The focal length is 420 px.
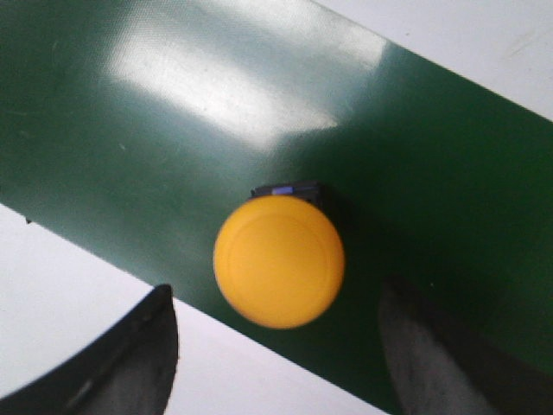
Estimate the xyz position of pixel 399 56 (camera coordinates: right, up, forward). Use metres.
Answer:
(0.054, 0.060, 0.182)

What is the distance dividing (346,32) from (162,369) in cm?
15.0

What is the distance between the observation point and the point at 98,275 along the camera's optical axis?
0.282m

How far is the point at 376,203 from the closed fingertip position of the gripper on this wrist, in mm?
90

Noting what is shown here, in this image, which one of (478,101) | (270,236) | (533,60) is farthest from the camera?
(533,60)

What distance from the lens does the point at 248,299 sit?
0.374ft

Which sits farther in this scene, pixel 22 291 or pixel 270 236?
pixel 22 291

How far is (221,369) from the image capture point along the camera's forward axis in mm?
281

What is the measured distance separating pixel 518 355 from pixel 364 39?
0.155 m

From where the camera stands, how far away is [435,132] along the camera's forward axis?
0.184 m

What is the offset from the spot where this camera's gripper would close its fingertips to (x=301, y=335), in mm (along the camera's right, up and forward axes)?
(10, -32, 83)

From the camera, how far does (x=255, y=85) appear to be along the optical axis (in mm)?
190

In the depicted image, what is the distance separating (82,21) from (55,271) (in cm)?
16.7

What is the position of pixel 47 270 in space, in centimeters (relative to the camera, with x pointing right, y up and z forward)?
(-15.0, -4.8, 28.5)

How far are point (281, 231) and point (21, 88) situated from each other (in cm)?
16.1

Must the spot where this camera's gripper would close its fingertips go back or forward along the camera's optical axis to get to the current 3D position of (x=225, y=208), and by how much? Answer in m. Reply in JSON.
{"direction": "forward", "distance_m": 0.080}

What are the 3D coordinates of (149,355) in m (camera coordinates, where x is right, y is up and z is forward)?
(-0.027, -0.034, 0.093)

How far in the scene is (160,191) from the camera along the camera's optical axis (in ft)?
0.653

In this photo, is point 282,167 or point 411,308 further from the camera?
point 282,167

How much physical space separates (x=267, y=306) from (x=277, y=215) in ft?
0.079

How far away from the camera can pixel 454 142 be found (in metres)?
0.184

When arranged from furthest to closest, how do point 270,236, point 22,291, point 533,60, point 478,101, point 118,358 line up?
point 22,291, point 533,60, point 478,101, point 270,236, point 118,358

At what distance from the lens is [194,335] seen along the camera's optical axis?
0.920ft

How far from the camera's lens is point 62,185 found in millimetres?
204

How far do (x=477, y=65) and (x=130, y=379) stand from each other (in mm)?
240

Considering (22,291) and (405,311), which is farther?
(22,291)

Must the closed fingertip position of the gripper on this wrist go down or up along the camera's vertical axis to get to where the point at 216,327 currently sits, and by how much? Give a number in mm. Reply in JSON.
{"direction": "down", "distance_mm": 53}
